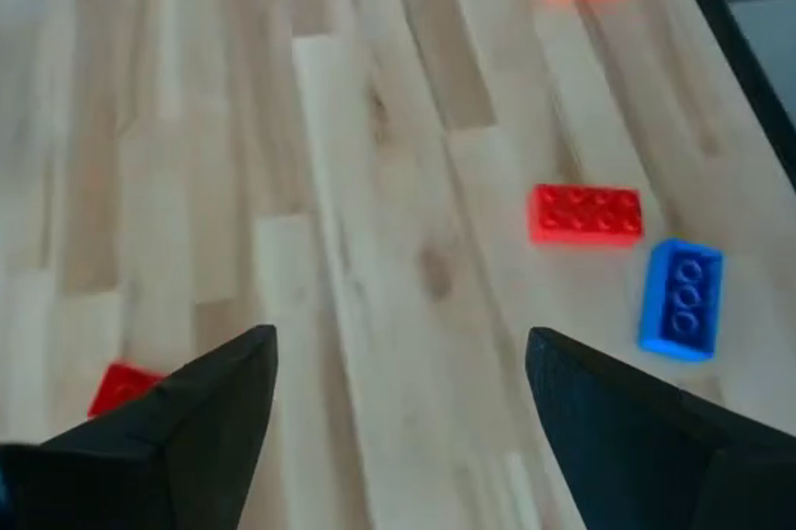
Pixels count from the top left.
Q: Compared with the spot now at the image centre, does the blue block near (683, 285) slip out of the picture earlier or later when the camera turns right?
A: later
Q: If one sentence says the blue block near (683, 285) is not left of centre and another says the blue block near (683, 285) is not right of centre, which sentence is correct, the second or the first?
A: the first
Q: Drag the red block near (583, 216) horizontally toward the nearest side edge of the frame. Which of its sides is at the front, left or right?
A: right
